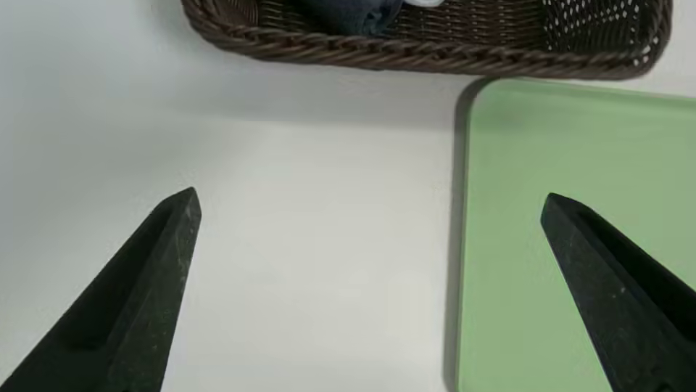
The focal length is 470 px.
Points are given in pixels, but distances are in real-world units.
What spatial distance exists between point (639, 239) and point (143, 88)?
41.1 centimetres

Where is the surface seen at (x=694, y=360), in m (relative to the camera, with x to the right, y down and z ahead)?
(0.054, 0.026, 0.073)

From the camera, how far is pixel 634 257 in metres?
0.10

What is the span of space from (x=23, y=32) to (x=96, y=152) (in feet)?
0.36

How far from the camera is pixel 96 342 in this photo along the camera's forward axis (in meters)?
0.07

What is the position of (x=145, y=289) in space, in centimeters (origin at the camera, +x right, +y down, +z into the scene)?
(-3.8, 1.7, 8.5)

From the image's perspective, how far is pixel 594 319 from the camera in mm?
103

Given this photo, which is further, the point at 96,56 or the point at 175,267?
the point at 96,56

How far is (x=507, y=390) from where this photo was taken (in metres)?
0.35

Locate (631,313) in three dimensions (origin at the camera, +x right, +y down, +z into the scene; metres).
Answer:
(0.054, 0.022, 0.088)

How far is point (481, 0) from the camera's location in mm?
391

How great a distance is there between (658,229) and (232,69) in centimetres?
36.7

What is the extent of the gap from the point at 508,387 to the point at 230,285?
0.740 ft

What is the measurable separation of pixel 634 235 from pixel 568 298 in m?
0.08

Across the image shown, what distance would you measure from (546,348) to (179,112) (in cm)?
33.7

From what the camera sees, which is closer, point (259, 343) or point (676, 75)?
point (259, 343)

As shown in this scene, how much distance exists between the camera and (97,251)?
33.6cm

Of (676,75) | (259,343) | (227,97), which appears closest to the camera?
(259,343)

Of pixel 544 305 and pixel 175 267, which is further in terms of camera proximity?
pixel 544 305

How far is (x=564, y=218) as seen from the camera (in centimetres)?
11.6

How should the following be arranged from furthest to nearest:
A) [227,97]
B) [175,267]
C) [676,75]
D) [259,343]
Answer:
[676,75], [227,97], [259,343], [175,267]

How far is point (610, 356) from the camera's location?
95mm

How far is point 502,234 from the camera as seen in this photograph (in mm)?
370
